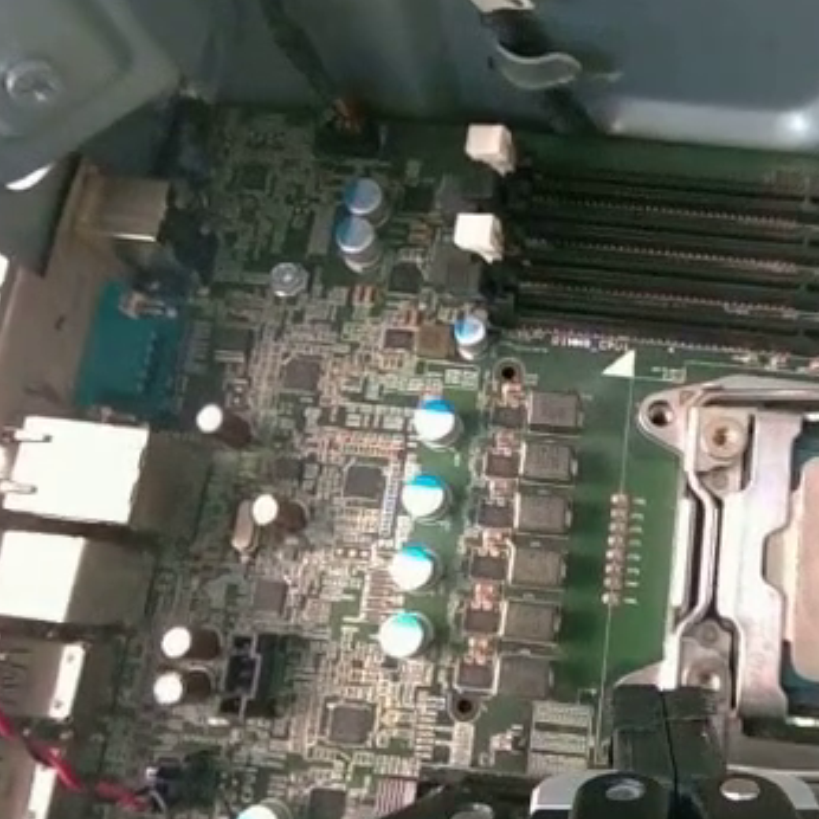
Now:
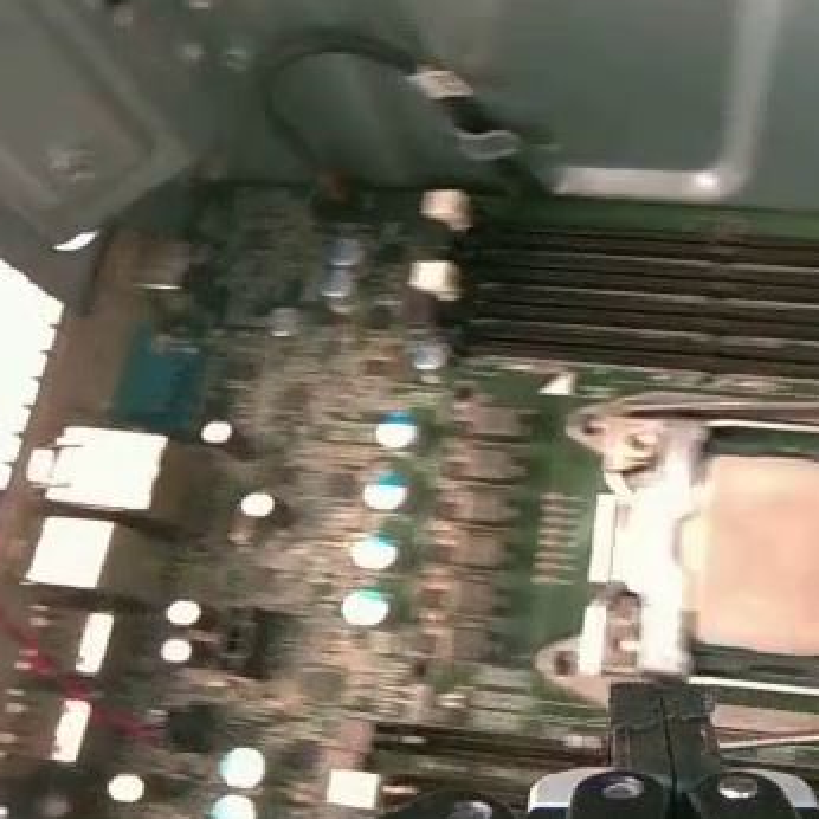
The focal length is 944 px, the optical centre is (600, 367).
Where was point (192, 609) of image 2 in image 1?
[185, 637]
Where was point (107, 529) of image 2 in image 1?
[78, 544]
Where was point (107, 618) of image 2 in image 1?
[78, 650]
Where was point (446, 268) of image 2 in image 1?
[490, 222]
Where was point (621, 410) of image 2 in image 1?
[700, 398]
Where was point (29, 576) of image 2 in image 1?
out of view
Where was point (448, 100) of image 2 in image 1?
[502, 13]
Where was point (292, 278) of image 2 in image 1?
[294, 225]
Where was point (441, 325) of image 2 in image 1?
[484, 291]
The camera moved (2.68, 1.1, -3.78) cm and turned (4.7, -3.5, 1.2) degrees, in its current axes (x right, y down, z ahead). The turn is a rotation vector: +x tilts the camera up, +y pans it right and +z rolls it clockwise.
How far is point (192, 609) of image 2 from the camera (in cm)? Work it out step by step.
Same point in image 1: (185, 637)
Lens distortion: small
Corrected for the turn = (185, 637) rotated by (-4.7, 3.5, -1.2) degrees = (248, 723)
Disparity in y = 723 - 609 = 114 px
Pixels from centre = 723 - 367 = 356 px
Depth = (focal length * move down - pixels from centre * move ahead) / disparity = (944 * 1.1 - 356 * (-3.78)) / 114 = (1038.4 - (-1345.68)) / 114 = 2384.08 / 114 = 20.9 cm
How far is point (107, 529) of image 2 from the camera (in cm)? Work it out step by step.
Same point in image 1: (78, 544)
Lens distortion: small
Corrected for the turn = (78, 544) rotated by (-4.7, 3.5, -1.2) degrees = (146, 629)
Disparity in y = 629 - 529 = 100 px
Pixels from centre = 629 - 367 = 262 px
Depth = (focal length * move down - pixels from centre * move ahead) / disparity = (944 * 1.1 - 262 * (-3.78)) / 100 = (1038.4 - (-990.36)) / 100 = 2028.76 / 100 = 20.3 cm
